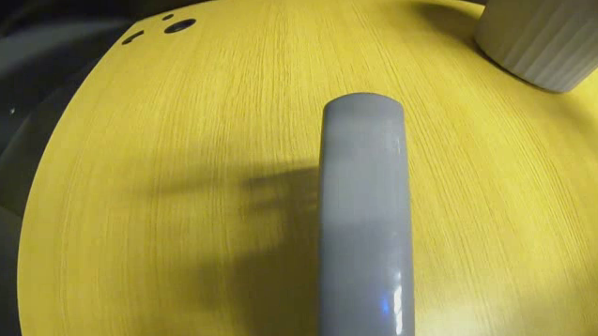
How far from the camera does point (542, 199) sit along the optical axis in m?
0.186

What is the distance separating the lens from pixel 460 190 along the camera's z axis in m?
0.196

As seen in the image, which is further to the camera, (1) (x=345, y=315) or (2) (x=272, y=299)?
(2) (x=272, y=299)

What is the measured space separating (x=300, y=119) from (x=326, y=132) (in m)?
0.116

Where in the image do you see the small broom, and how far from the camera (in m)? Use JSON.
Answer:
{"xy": [365, 251], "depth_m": 0.098}

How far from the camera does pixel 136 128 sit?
0.254 metres

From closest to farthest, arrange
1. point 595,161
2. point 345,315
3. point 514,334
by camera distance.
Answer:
point 345,315 < point 514,334 < point 595,161

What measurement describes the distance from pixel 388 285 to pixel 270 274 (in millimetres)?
101

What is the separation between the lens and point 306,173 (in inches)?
8.32

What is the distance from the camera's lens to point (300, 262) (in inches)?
6.98

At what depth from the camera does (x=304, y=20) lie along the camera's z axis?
339 millimetres

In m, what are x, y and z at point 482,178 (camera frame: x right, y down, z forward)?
(0.138, 0.003, 0.200)

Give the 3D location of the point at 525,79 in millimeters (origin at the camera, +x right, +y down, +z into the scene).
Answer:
(248, -140, 268)

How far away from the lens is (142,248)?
0.191 metres

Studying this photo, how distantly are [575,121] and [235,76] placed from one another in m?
0.372

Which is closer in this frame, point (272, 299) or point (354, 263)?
point (354, 263)

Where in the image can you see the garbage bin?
[551, 24]

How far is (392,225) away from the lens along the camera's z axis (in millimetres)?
101

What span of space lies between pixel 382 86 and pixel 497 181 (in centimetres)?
13.7

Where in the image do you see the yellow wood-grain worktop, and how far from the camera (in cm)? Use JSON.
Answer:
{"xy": [191, 203], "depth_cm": 20.7}
